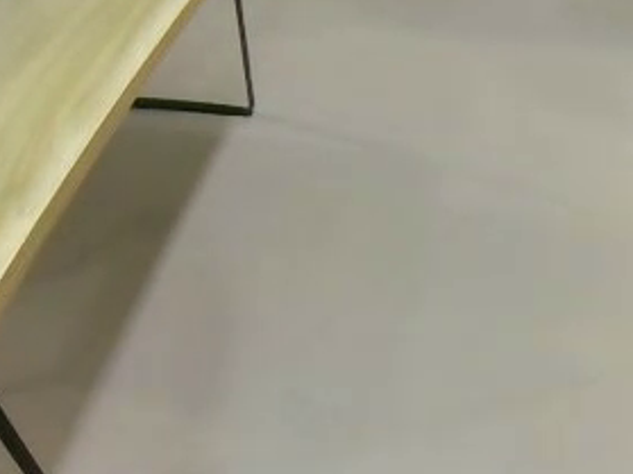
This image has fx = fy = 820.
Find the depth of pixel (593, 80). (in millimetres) 753 mm, roughly.
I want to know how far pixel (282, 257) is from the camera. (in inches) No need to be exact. 24 in or so.
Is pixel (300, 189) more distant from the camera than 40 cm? yes
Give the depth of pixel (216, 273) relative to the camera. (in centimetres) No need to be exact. 60 cm, roughly.
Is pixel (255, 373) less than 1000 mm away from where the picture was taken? yes
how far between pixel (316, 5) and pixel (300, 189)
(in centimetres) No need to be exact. Straight line: 30 cm.
